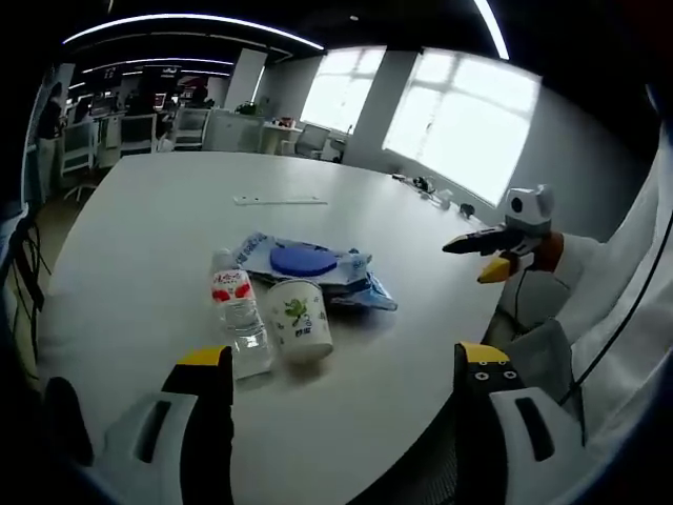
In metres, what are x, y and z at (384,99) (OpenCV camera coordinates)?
(0.595, -2.189, 2.650)

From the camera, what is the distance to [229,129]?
1.325 meters

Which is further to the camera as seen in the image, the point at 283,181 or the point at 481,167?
the point at 481,167

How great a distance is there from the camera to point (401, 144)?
2670 millimetres

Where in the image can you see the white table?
[137,210]

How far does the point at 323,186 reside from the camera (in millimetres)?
831

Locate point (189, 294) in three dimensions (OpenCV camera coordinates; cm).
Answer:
(-20.9, 6.0, 24.6)

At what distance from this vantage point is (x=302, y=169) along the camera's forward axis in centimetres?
95.3

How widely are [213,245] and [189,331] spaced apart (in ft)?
0.597

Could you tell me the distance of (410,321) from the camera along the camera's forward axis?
1.160 feet

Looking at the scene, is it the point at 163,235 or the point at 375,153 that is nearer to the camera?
the point at 163,235

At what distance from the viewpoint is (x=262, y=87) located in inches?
185.74

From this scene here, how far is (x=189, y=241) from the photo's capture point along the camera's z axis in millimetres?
329

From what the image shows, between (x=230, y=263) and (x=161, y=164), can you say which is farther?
(x=161, y=164)

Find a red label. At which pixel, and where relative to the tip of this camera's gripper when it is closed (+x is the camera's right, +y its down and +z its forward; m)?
[231, 285], offset (-0.121, -0.011, 0.098)

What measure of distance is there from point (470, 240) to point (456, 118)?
2597mm

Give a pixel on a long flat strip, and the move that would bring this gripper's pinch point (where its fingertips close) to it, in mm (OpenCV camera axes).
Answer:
(279, 201), offset (-173, -184, 456)

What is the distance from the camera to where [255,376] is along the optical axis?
0.645 feet

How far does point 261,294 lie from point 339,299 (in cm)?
11.2

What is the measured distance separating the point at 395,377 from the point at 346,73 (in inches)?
172.84
